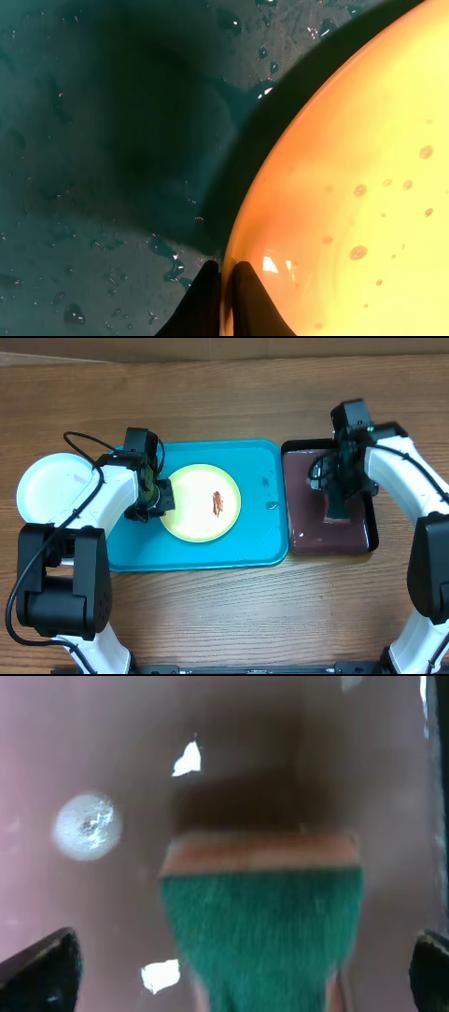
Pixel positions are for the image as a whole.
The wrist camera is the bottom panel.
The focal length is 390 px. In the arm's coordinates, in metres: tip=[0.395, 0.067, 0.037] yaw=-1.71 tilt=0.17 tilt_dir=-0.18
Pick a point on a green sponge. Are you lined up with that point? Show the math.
Green sponge: at (263, 923)
Where the gripper would land: (243, 933)
Gap right in the picture ≈ 0.006 m
Gap up in the picture ≈ 0.003 m
Picture right, in the arm's axes = (cos(yaw), sin(yaw)) = (cos(-1.71), sin(-1.71)) = (-0.139, -0.990)
Picture up, in the arm's axes = (-sin(yaw), cos(yaw)) = (0.990, -0.139)
Move = gap right * picture right + gap up * picture up = 0.006 * (-0.139, -0.990) + 0.003 * (0.990, -0.139) = (0.002, -0.006) m
Goal = tip + move = (0.395, 0.067) + (0.002, -0.006) = (0.397, 0.061) m
Length of the move = sqrt(0.002^2 + (-0.006)^2) = 0.006 m
Lined up (within 0.02 m)? 0.006 < 0.02, so yes
